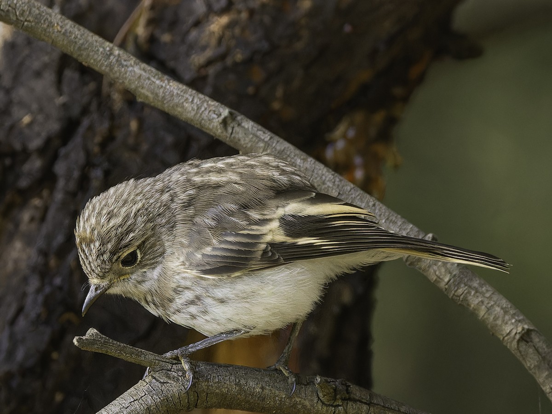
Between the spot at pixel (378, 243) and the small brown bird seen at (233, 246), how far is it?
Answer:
A string stretched from the small brown bird seen at (233, 246) to the spot at pixel (378, 243) would measure 37 mm.
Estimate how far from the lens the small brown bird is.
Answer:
The camera is separated from the small brown bird by 209 mm.
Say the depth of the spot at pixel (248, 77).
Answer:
The camera's distance to the spot at pixel (248, 77) comes out to 282 mm.
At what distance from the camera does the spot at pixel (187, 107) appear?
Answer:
Seen from the camera, the spot at pixel (187, 107) lies at a depth of 249 mm.
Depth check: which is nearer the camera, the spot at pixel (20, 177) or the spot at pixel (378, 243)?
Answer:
Between the spot at pixel (20, 177) and the spot at pixel (378, 243), the one that comes first in depth is the spot at pixel (378, 243).
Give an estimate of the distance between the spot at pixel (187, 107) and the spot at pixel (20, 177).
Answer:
In the real scene, the spot at pixel (187, 107) and the spot at pixel (20, 177) are separated by 65 mm, point to point.
